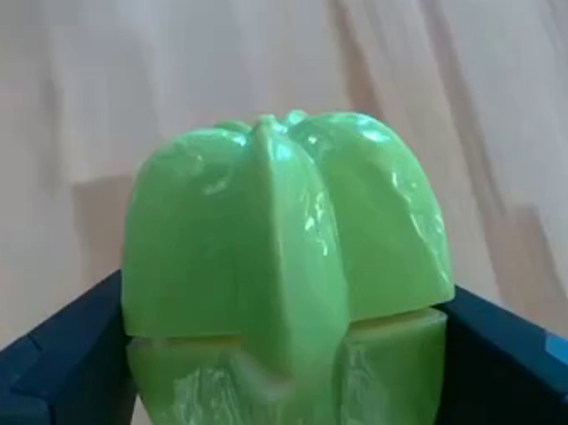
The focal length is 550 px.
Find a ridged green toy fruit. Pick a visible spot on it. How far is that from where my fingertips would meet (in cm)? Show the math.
Where the fingertips would meet: at (273, 290), depth: about 10.9 cm
Ridged green toy fruit: at (287, 263), depth: about 7.6 cm
Ahead = object depth - fingertip depth = 7.6 - 10.9 = -3.3 cm
Right of the fingertips: about -0.1 cm
Down from the fingertips: about -0.9 cm
Straight-line distance = sqrt(ahead^2 + right^2 + down^2) = sqrt((-3.3)^2 + (-0.1)^2 + (-0.9)^2) = 3.4 cm
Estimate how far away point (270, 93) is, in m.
0.26
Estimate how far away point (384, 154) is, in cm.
8.3
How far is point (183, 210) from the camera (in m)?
0.08
